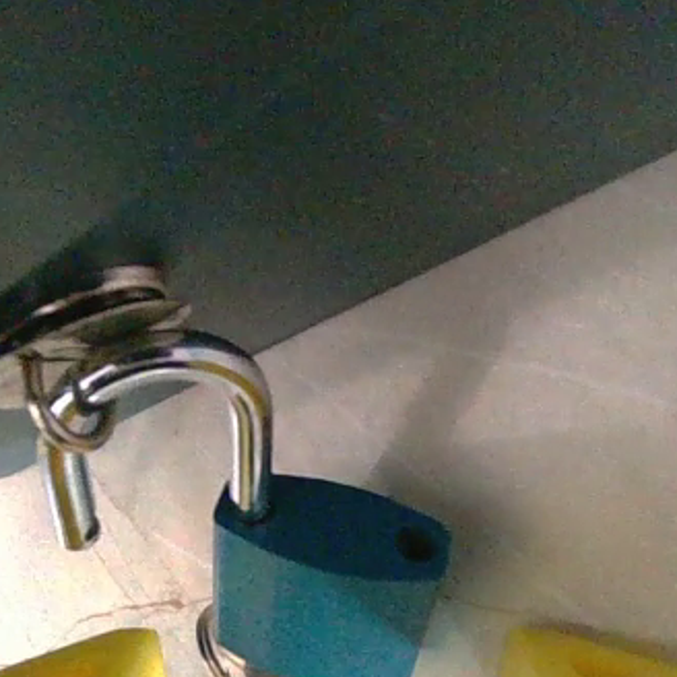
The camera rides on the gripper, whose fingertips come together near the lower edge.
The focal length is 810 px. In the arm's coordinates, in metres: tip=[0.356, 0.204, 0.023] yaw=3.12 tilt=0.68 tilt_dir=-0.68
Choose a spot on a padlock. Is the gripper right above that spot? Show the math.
Padlock: at (325, 587)
Where the gripper would land: (331, 669)
Error right in the image ≈ 0.005 m
Error up in the image ≈ 0.013 m
Image right, in the arm's axes = (cos(yaw), sin(yaw)) = (cos(3.12), sin(3.12)) = (-1.000, 0.022)
Image up, in the arm's axes = (-sin(yaw), cos(yaw)) = (-0.022, -1.000)
Move = error right * image right + error up * image up = 0.005 * (-1.000, 0.022) + 0.013 * (-0.022, -1.000) = (-0.005, -0.013) m
Target = tip + move = (0.356, 0.204) + (-0.005, -0.013) = (0.351, 0.191) m
Length of the move = sqrt((-0.005)^2 + (-0.013)^2) = 0.014 m
Lined up (within 0.02 m)? 0.014 < 0.02, so yes
